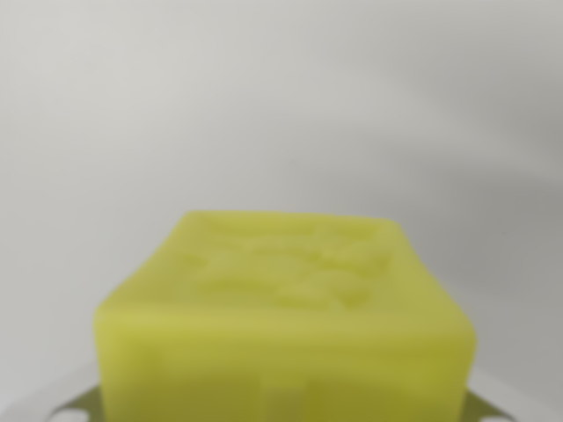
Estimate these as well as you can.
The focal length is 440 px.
Question: is pixel (181,157) closer than 21 centimetres to the camera
Answer: No

Question: Report the point-to-point distance between pixel (50,370) and pixel (514,339). Use cm. Just the number.
Answer: 33.0

Question: What's the distance from my viewpoint to pixel (344,39)? Use cm. Just the number.
Answer: 26.1

Question: what depth is pixel (50,370) at
Use cm. Just the number.
Answer: 32.6

Question: Using depth, how far is pixel (342,162) from pixel (148,105)? Use cm. Just the number.
Answer: 12.5

